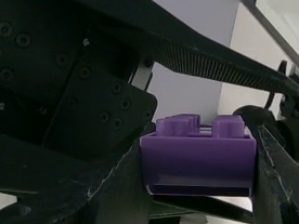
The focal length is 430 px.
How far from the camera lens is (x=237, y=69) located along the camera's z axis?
15.8 centimetres

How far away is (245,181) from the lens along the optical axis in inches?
4.61

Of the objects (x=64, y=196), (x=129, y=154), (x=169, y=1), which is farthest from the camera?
(x=169, y=1)

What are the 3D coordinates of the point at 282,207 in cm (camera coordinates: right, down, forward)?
(2.4, 1.7, 7.5)

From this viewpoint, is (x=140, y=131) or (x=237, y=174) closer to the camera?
(x=237, y=174)

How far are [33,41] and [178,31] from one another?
5.8cm

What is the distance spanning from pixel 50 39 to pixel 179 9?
1.857 feet

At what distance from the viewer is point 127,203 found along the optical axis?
104 millimetres

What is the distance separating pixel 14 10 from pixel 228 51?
83 millimetres

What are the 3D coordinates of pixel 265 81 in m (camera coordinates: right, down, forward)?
(0.045, -0.012, 0.159)

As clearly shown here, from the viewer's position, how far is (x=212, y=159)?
0.382 feet

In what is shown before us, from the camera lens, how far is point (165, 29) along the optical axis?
16.1 cm

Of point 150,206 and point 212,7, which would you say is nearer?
point 150,206

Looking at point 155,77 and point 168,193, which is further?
point 155,77

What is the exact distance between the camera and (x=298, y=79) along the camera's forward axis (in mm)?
588

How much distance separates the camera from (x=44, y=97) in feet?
0.59

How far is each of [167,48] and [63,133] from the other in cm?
5.8

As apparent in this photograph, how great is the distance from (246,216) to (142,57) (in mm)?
93

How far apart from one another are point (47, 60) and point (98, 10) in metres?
0.03

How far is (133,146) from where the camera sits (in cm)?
12.1

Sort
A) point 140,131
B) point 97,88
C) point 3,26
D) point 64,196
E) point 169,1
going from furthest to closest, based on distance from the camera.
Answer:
point 169,1, point 97,88, point 3,26, point 140,131, point 64,196

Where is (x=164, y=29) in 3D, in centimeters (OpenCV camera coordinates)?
(0.6, -3.1, 16.2)

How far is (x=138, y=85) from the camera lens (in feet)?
0.70
